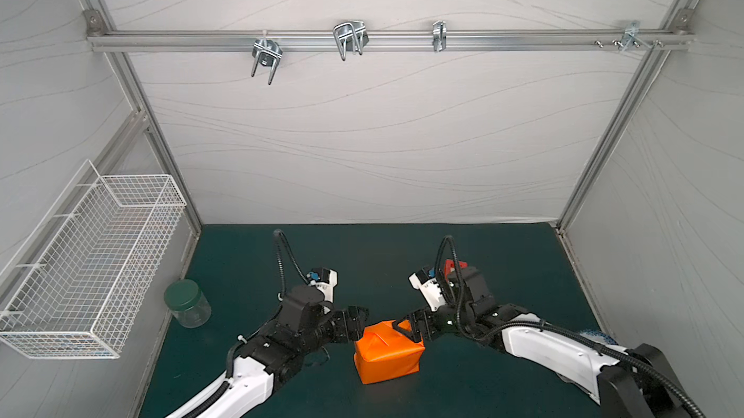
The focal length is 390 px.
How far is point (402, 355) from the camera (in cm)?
81.4
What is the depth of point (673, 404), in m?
0.466
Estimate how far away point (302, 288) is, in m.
0.654
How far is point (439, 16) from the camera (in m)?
0.812
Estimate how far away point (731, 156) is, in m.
0.715
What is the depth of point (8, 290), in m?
0.590
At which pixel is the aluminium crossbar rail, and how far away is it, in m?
(656, 40), 0.816 m
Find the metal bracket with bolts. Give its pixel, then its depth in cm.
(632, 37), 78.6 cm
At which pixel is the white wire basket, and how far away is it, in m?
(78, 284), 0.700 m
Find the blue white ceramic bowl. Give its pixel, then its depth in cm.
(595, 335), 93.9 cm
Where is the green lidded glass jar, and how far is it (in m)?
(192, 308), 0.940 m
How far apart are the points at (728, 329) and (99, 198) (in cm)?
123.4
